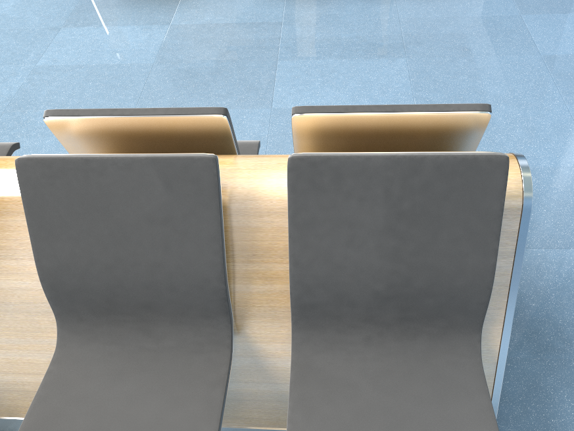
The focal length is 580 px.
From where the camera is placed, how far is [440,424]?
53.9 inches

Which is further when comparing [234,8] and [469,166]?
[234,8]

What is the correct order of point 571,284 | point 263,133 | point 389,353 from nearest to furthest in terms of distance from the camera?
point 389,353
point 571,284
point 263,133

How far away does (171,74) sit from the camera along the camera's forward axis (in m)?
3.36

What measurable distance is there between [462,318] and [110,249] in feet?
2.97

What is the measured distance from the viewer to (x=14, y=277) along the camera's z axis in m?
1.58

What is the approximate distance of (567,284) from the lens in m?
2.15

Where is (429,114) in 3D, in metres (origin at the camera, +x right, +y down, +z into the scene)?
(0.35, -0.25, 1.44)

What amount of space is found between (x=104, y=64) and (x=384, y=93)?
168cm

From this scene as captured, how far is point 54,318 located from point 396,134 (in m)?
1.07

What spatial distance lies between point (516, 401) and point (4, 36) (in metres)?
3.71

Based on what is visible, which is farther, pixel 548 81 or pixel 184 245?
pixel 548 81

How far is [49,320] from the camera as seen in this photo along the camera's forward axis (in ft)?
5.36

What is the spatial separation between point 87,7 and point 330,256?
3430 mm

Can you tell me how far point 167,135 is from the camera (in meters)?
1.57

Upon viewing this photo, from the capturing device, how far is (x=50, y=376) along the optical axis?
59.8 inches

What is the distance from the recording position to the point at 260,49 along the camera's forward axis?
3.52 meters

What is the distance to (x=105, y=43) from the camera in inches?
145

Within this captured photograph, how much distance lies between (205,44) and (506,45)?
178cm

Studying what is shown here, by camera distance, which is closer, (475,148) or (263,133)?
(475,148)

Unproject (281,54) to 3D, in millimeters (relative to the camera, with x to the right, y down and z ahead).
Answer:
(-32, -947, 3463)

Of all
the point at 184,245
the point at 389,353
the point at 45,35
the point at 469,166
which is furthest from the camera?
the point at 45,35

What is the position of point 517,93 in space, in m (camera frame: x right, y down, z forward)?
(1.19, -0.63, 3.06)
